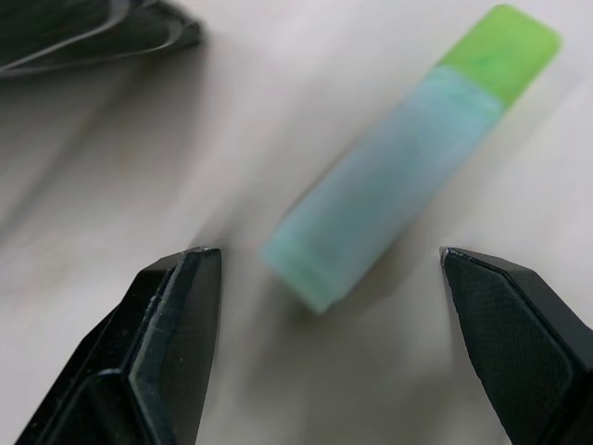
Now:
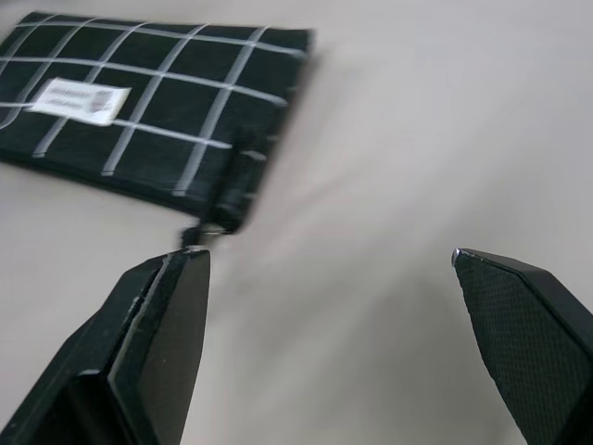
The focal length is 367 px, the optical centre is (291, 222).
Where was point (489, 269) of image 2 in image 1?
on the gripper
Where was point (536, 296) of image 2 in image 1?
on the gripper
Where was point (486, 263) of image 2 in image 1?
on the gripper
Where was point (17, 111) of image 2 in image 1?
out of view
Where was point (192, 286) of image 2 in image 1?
on the gripper
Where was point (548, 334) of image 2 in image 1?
on the gripper
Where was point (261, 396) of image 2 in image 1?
out of view
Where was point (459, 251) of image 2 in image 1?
on the gripper
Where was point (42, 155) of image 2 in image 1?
out of view
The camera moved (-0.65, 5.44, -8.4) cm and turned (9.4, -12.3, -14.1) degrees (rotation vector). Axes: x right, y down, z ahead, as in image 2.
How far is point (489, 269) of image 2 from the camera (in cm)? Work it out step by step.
Match in image 1: it moves with the camera, so can't triangulate
Depth by eye ≈ 8.3 cm
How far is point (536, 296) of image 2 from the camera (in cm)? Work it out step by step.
Match in image 1: it moves with the camera, so can't triangulate
Depth by eye ≈ 6.8 cm
